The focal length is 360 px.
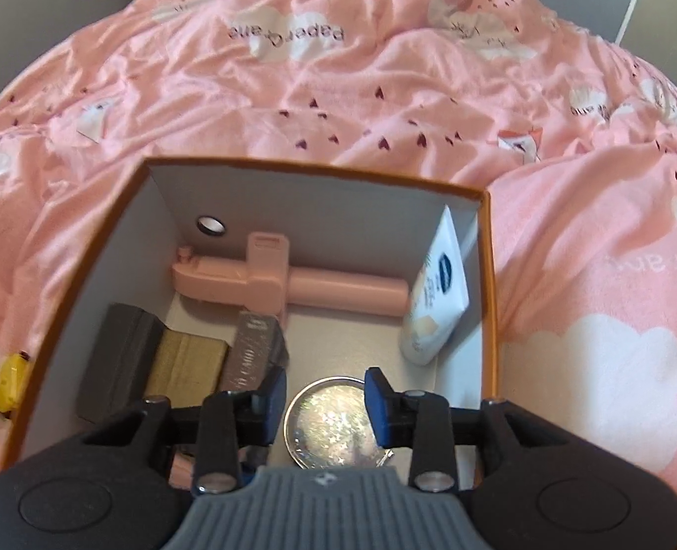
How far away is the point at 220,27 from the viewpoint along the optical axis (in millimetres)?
431

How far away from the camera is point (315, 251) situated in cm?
25.7

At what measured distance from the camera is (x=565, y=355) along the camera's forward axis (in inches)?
6.88

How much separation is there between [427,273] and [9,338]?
0.362 meters

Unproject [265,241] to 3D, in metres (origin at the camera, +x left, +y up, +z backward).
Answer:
(0.049, 0.023, -0.245)

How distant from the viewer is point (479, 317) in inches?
6.78

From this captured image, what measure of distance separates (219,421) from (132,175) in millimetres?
185

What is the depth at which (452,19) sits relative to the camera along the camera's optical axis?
20.69 inches

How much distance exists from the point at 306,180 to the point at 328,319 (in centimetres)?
11.0

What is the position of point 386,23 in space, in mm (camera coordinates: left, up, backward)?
(-75, 385, -471)

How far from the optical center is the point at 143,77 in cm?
40.4

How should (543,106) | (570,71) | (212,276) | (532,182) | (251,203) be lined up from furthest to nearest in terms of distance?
1. (570,71)
2. (543,106)
3. (532,182)
4. (212,276)
5. (251,203)

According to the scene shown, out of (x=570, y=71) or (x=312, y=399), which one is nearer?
(x=312, y=399)

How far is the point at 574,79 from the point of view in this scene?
19.16 inches

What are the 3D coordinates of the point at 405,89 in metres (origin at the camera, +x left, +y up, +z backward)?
(-0.081, 0.221, -0.399)

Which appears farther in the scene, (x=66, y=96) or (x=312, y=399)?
(x=66, y=96)

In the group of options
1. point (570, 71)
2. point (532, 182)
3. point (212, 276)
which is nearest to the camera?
point (212, 276)

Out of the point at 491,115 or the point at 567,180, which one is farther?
the point at 491,115

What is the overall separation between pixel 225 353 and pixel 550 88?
1.892 ft

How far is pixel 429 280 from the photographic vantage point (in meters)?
0.206

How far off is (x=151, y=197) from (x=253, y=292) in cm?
9.8

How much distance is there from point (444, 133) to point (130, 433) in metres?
0.366

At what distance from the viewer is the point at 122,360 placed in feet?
0.593
